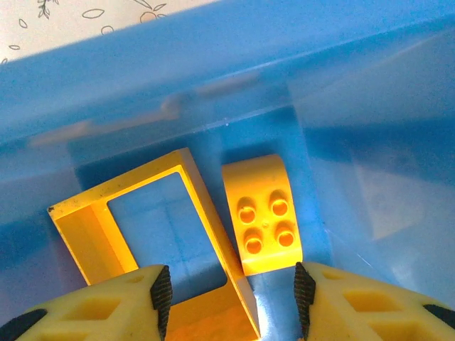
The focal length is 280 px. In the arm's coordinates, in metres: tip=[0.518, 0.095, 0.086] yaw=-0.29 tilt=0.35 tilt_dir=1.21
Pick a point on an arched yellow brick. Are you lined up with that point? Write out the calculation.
Arched yellow brick: pixel (263, 213)
Going straight down, the gripper lands at: (229, 230)
Offset right in the image ~ 0.017 m
Offset up in the image ~ 0.010 m
Image right, in the arm's axes = (cos(yaw), sin(yaw)) = (cos(-0.29), sin(-0.29)) = (0.958, -0.286)
Image up, in the arm's axes = (-sin(yaw), cos(yaw)) = (0.286, 0.958)
Move = offset right * image right + offset up * image up = 0.017 * (0.958, -0.286) + 0.010 * (0.286, 0.958) = (0.019, 0.005) m
Target = tip + move = (0.518, 0.095) + (0.019, 0.005) = (0.537, 0.100) m
Distance to move = sqrt(0.019**2 + 0.005**2) = 0.01965 m
Lined up (within 0.02 m)? 0.01965 < 0.02, so yes
